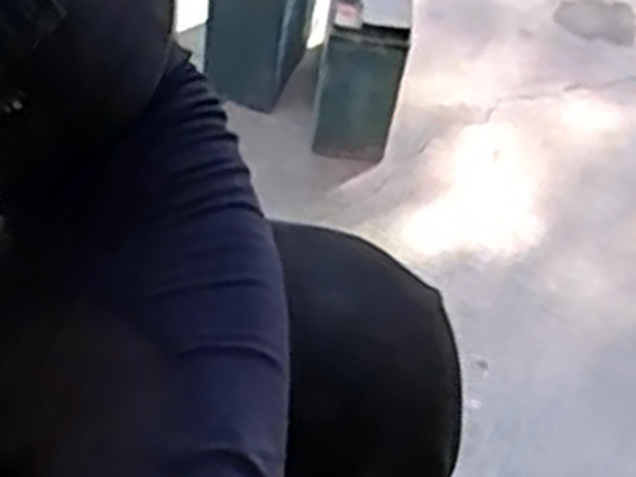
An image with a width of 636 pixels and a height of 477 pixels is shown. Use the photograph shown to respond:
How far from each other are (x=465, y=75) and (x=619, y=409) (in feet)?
1.38

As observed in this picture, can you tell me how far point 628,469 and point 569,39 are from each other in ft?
1.69

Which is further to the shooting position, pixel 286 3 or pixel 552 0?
pixel 552 0

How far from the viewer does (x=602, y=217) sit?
1121 mm

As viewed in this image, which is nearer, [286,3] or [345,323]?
[345,323]

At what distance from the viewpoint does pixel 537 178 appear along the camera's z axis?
1.14 m

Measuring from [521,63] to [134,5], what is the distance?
969mm

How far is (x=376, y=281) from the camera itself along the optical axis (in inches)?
15.65

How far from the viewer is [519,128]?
118.1 cm

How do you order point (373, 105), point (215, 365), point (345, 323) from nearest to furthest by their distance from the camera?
1. point (215, 365)
2. point (345, 323)
3. point (373, 105)

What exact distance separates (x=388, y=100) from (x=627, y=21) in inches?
17.67

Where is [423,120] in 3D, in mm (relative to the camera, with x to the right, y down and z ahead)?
(107, -120, 1194)

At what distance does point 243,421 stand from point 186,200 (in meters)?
0.07

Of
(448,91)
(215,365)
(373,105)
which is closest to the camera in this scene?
(215,365)

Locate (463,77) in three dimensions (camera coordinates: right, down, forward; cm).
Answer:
(15.5, -17.2, 124.8)

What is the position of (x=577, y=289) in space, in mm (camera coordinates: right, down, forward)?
(238, 47, 1072)

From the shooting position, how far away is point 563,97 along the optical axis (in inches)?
48.68

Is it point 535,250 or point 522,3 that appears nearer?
point 535,250

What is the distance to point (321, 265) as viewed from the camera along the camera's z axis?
0.39 metres

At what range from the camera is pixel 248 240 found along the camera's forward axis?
32.9cm

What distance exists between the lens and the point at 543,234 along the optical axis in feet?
3.62

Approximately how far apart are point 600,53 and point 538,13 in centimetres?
8.2

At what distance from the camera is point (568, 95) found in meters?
1.24
